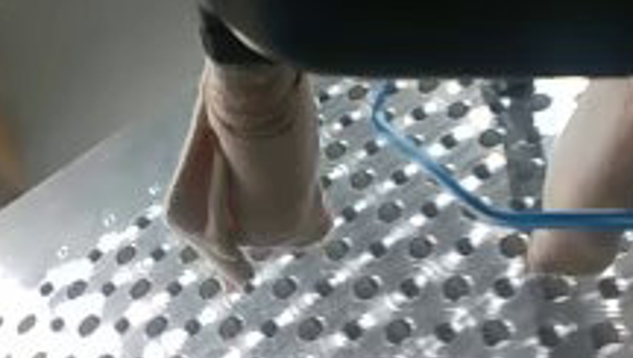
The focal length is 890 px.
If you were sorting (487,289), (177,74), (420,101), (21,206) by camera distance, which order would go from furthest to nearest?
(177,74) > (21,206) > (420,101) > (487,289)

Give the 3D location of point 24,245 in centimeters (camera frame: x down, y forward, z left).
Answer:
(2.5, 35.1, 11.1)

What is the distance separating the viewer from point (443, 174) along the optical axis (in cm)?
27.8

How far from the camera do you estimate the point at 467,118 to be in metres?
0.29

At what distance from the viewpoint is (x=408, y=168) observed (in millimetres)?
287

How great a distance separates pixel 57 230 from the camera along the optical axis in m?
0.35

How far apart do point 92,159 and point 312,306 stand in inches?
5.72

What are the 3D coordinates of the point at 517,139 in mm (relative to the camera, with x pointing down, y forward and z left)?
(-12, 275, -63)

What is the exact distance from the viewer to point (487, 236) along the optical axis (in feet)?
0.84

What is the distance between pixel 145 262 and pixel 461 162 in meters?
0.12

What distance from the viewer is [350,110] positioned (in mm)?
321

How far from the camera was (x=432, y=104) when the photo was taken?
0.30 meters

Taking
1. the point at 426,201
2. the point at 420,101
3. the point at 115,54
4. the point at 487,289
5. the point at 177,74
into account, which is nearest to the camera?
the point at 487,289

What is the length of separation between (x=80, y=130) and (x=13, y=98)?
1.014 feet

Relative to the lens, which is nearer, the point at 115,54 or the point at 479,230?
the point at 479,230

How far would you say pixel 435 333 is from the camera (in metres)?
0.24

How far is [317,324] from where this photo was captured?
26.2 cm

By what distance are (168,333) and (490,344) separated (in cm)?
10.7

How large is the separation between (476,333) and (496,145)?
0.07 meters

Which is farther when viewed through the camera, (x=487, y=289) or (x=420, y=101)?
(x=420, y=101)

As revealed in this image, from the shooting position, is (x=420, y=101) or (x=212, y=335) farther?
(x=420, y=101)

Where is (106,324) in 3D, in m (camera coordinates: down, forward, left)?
(0.048, 0.300, 0.068)
